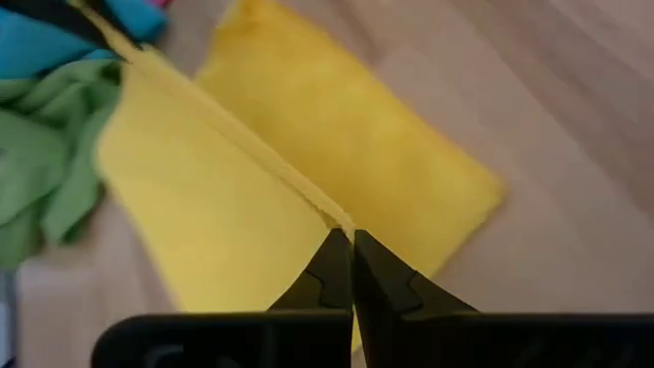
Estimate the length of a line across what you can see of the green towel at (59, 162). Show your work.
True size ~ 15.0 cm
Edge pixels: (59, 69), (59, 243)
Size in the image = 243 - 69 = 174 px
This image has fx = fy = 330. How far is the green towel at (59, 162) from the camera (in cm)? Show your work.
Distance = focal length * true size / size in the image = 330 * 15.0 / 174 = 28.4 cm
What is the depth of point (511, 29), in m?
0.138
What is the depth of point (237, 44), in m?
0.214
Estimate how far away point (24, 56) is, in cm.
28.1
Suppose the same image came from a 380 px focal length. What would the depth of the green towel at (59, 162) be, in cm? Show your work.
Distance = focal length * true size / size in the image = 380 * 15.0 / 174 = 32.8 cm
